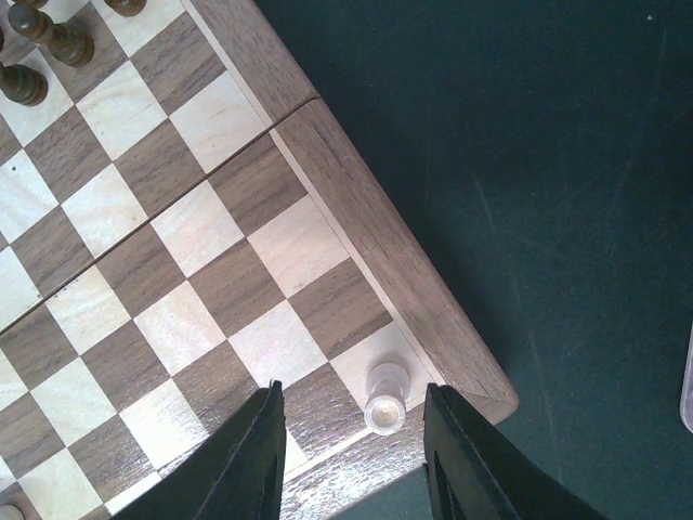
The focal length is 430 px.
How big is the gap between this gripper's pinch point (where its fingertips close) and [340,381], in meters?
0.074

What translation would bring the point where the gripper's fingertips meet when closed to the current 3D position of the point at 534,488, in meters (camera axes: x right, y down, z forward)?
(0.022, -0.004, -0.042)

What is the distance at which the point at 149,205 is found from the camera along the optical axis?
173mm

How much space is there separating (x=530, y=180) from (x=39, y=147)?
0.208 m

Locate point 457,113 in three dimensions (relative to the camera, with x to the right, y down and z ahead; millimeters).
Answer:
(49, -63, 179)

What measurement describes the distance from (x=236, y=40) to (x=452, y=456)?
16.3 centimetres

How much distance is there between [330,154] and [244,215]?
4.2cm

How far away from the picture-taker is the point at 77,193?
177mm

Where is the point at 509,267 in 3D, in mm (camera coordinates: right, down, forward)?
(71, 2, 180)

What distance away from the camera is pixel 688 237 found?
17.1 cm

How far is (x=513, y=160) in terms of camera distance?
178 millimetres

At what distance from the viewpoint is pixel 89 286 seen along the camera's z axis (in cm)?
17.9

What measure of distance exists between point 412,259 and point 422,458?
7.9 centimetres

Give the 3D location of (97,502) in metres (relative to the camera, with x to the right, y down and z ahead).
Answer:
(-0.108, 0.107, 0.186)

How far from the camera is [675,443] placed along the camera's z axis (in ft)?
0.577

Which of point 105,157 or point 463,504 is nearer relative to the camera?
point 463,504

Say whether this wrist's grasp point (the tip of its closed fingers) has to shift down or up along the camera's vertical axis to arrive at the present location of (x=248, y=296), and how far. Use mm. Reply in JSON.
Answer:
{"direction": "up", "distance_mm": 19}

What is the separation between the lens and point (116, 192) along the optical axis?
0.175 meters

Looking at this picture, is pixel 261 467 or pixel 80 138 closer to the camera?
pixel 261 467

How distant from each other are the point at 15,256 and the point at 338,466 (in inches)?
6.50

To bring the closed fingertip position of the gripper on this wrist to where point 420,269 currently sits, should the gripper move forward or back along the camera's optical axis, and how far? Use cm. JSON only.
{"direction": "forward", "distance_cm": 6.5}

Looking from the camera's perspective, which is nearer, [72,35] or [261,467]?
[261,467]

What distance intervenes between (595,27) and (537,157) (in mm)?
56

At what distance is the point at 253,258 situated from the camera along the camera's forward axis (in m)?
0.169

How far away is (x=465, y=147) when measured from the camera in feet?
0.590
